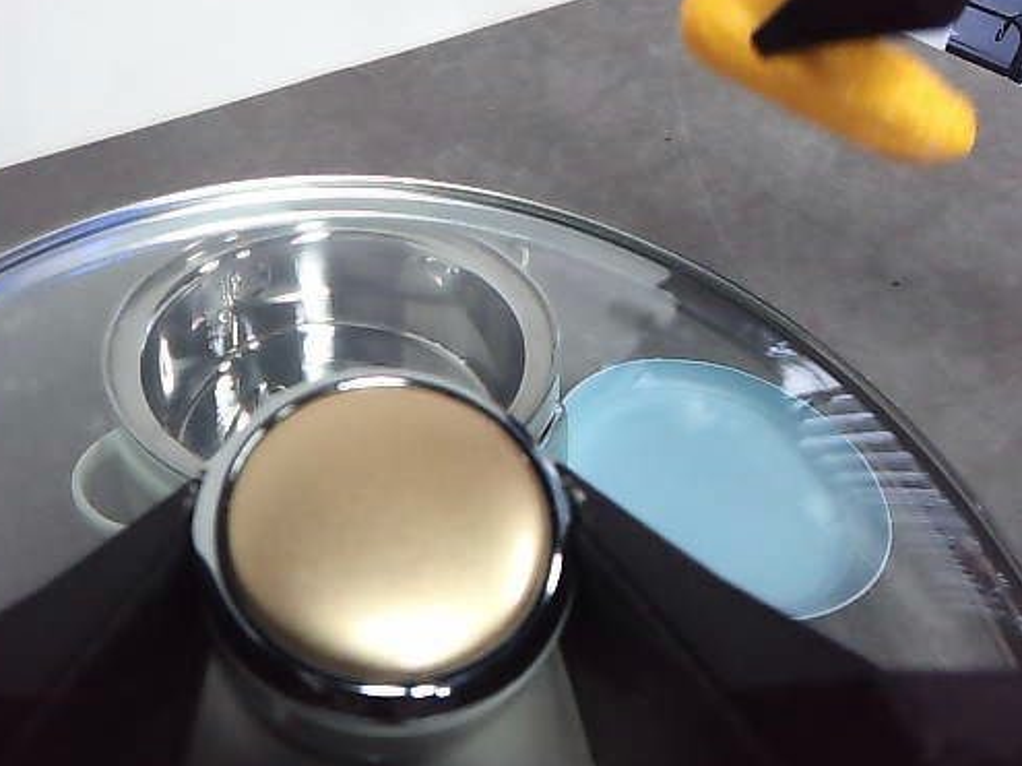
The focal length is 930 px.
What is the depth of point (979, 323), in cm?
67.5
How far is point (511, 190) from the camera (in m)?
0.812
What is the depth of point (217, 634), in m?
0.094
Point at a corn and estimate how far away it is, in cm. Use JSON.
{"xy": [866, 89], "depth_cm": 34.7}
